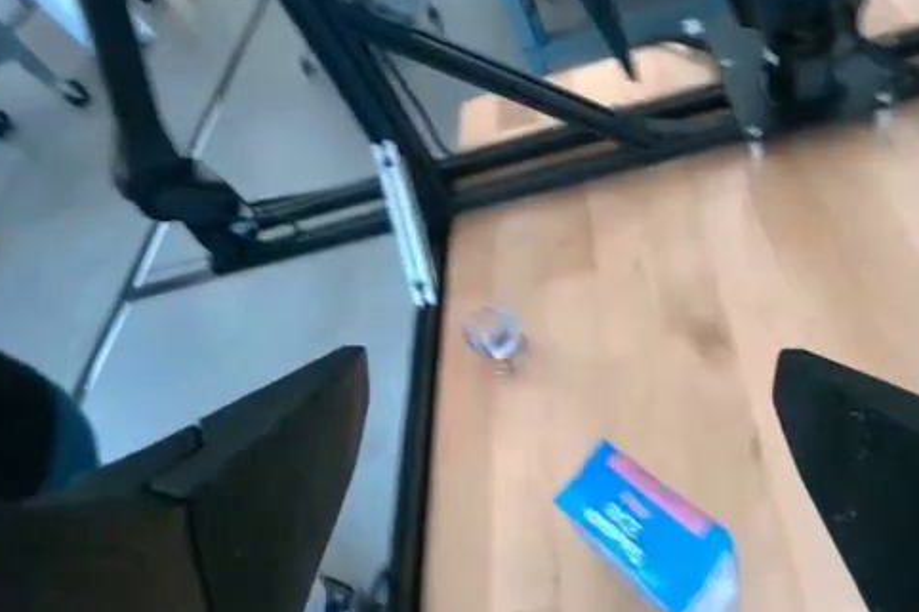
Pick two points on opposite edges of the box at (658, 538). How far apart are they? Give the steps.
Physical size ≈ 4.1 cm
Endpoints: (628, 576), (687, 504)
Apparent size = √((687 − 628)² + (576 − 504)²) = 93 px
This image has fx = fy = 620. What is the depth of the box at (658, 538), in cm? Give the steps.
Distance = focal length × physical size ÷ apparent size = 620 × 4.1 ÷ 93 = 27.3 cm
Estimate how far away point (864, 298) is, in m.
0.439
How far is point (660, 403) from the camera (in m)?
0.442
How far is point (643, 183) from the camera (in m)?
0.578
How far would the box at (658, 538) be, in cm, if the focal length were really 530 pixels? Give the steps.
Distance = focal length × physical size ÷ apparent size = 530 × 4.1 ÷ 93 = 23.4 cm
